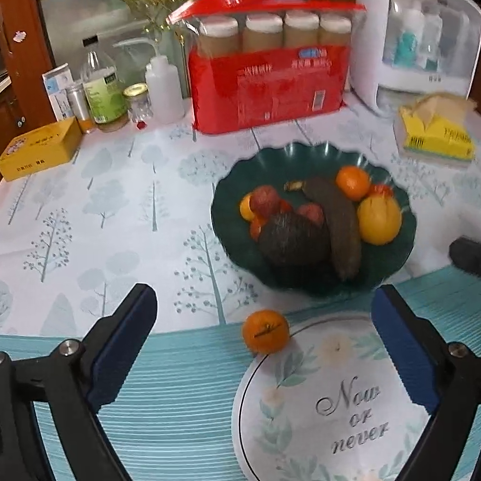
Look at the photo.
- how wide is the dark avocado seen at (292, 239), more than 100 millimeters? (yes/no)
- No.
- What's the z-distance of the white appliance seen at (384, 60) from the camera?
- 44.0 centimeters from the camera.
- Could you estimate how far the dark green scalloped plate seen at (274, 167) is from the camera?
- The dark green scalloped plate seen at (274, 167) sits about 39.7 centimeters away.
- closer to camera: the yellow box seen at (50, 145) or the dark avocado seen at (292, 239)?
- the dark avocado
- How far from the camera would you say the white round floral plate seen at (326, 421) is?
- Roughly 19.1 centimeters from the viewpoint.
